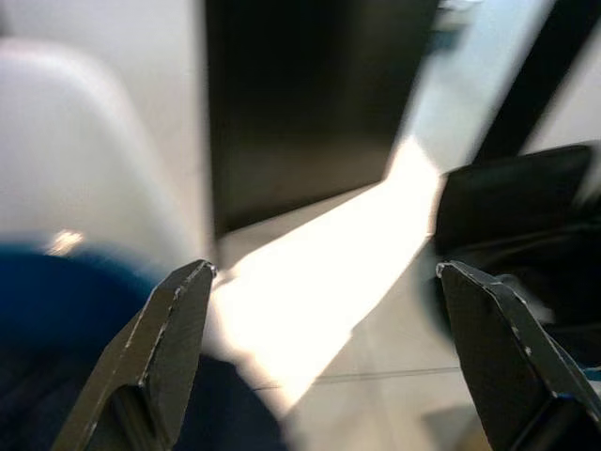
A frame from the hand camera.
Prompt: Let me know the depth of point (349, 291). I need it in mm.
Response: Around 1177 mm

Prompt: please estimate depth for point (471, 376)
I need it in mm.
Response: Around 90 mm

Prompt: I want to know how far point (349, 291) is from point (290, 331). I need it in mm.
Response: Around 232 mm

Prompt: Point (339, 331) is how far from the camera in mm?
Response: Around 1074 mm

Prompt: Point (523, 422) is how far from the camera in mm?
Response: Around 72 mm

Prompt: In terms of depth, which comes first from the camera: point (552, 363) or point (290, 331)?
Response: Point (552, 363)

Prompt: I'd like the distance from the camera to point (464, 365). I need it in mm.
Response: Around 94 mm

